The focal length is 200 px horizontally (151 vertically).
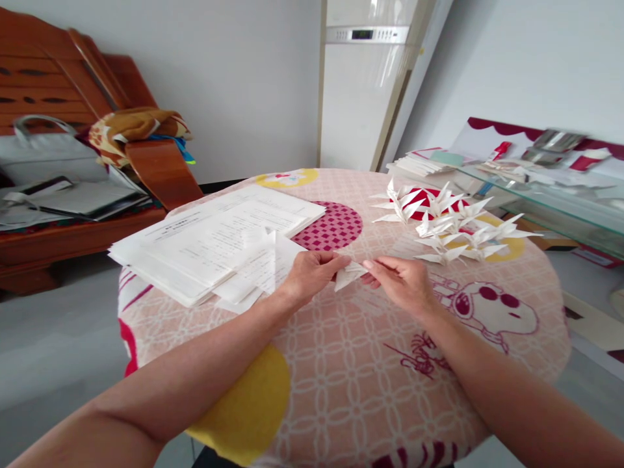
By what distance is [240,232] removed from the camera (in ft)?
1.465

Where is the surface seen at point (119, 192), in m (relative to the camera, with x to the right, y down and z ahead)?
(-0.708, -0.201, 0.830)

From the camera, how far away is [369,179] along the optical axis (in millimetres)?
698

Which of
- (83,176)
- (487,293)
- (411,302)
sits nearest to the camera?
(411,302)

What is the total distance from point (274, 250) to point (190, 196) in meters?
0.600

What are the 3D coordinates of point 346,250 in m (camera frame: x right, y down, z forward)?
(0.072, 0.045, 0.416)

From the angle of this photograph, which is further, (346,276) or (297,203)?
(297,203)

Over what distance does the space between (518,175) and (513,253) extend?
49.4cm

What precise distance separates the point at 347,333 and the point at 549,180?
92.6cm

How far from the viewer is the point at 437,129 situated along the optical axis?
3.855ft

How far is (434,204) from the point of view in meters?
0.482

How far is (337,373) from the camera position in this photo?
240 mm

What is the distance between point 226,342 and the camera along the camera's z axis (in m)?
0.225

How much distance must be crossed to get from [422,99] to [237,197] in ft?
4.317

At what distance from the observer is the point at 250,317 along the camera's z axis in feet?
0.790

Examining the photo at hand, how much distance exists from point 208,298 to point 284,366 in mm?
172

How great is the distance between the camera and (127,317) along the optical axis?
0.318 metres

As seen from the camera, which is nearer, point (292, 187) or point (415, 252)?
point (415, 252)

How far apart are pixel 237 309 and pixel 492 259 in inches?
19.62

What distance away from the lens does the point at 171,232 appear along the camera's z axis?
1.475 feet

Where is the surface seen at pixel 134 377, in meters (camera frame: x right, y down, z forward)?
(-0.173, 0.187, 0.208)

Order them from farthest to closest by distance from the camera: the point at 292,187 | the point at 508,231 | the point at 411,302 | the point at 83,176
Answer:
the point at 83,176 → the point at 292,187 → the point at 508,231 → the point at 411,302

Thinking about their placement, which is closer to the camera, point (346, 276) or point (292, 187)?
point (346, 276)
